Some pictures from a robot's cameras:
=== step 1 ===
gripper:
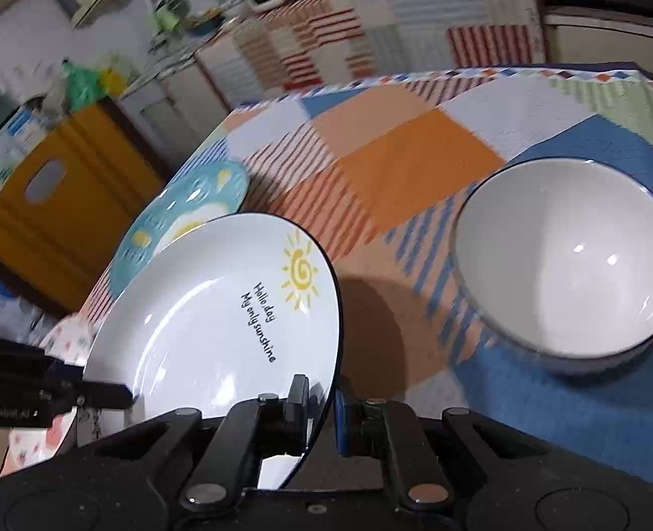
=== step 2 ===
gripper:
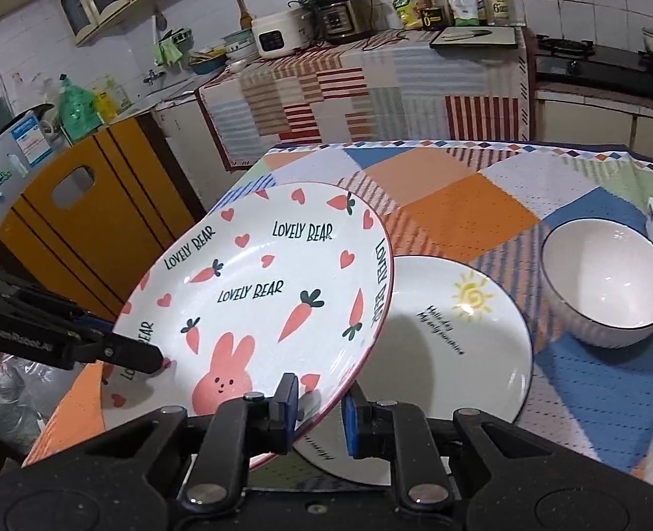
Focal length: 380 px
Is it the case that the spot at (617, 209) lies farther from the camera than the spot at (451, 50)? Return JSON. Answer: {"result": false}
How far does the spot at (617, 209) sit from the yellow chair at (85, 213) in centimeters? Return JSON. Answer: {"result_cm": 80.9}
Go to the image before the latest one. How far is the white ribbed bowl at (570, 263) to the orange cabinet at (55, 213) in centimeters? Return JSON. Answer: {"result_cm": 75.4}
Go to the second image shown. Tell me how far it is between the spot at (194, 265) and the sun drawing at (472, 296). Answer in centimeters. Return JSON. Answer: {"result_cm": 21.8}
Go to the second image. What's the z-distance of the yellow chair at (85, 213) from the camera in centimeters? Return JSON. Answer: {"result_cm": 58.1}
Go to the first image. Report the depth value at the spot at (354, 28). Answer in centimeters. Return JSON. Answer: {"result_cm": 105.9}
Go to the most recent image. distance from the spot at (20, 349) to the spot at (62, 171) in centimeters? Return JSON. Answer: {"result_cm": 56.8}
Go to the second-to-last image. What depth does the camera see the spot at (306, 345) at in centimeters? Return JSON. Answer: {"result_cm": 17.1}
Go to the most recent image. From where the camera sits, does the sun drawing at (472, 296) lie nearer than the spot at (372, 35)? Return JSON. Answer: {"result": true}
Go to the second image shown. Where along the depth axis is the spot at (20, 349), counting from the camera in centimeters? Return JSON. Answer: {"result_cm": 13.1}
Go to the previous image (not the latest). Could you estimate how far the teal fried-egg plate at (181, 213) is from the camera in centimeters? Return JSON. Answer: {"result_cm": 43.4}
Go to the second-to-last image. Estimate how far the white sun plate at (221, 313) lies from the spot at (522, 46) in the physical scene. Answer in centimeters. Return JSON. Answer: {"result_cm": 111.9}
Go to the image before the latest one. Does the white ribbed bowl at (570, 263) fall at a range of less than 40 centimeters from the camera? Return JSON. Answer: {"result": true}
